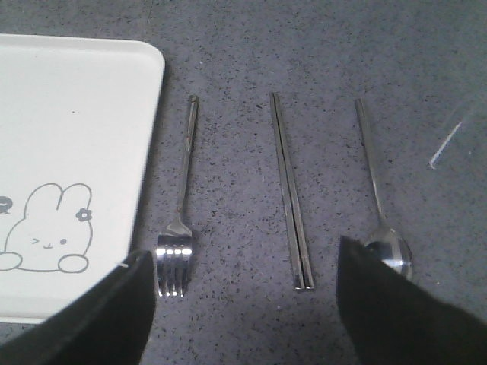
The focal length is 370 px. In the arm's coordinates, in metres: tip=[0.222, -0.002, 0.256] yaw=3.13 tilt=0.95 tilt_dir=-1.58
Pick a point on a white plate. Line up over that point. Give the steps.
White plate: pixel (78, 96)
Going straight down, the gripper lands at: (252, 354)
Error right in the image ≈ -0.156 m
Error up in the image ≈ 0.215 m
Image right, in the arm's axes = (cos(yaw), sin(yaw)) = (cos(3.13), sin(3.13)) = (-1.000, 0.012)
Image up, in the arm's axes = (-sin(yaw), cos(yaw)) = (-0.012, -1.000)
Move = error right * image right + error up * image up = -0.156 * (-1.000, 0.012) + 0.215 * (-0.012, -1.000) = (0.153, -0.217) m
Target = tip + move = (0.222, -0.002) + (0.153, -0.217) = (0.375, -0.219) m
Distance to move = sqrt(0.153^2 + (-0.217)^2) = 0.266 m
Lined up before the move (within 0.02 m)? 0.266 >= 0.02, so no
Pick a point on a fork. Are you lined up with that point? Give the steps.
Fork: pixel (176, 239)
Going straight down, the gripper lands at: (252, 354)
Error right in the image ≈ -0.054 m
Error up in the image ≈ 0.074 m
Image right, in the arm's axes = (cos(yaw), sin(yaw)) = (cos(3.13), sin(3.13)) = (-1.000, 0.012)
Image up, in the arm's axes = (-sin(yaw), cos(yaw)) = (-0.012, -1.000)
Move = error right * image right + error up * image up = -0.054 * (-1.000, 0.012) + 0.074 * (-0.012, -1.000) = (0.053, -0.075) m
Target = tip + move = (0.222, -0.002) + (0.053, -0.075) = (0.275, -0.077) m
Distance to move = sqrt(0.053^2 + (-0.075)^2) = 0.092 m
Lined up (within 0.02 m)? 0.092 >= 0.02, so no
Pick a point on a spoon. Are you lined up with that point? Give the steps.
Spoon: pixel (384, 242)
Going straight down, the gripper lands at: (252, 354)
Error right in the image ≈ 0.099 m
Error up in the image ≈ 0.073 m
Image right, in the arm's axes = (cos(yaw), sin(yaw)) = (cos(3.13), sin(3.13)) = (-1.000, 0.012)
Image up, in the arm's axes = (-sin(yaw), cos(yaw)) = (-0.012, -1.000)
Move = error right * image right + error up * image up = 0.099 * (-1.000, 0.012) + 0.073 * (-0.012, -1.000) = (-0.100, -0.072) m
Target = tip + move = (0.222, -0.002) + (-0.100, -0.072) = (0.122, -0.074) m
Distance to move = sqrt((-0.100)^2 + (-0.072)^2) = 0.123 m
Lined up (within 0.02 m)? 0.123 >= 0.02, so no
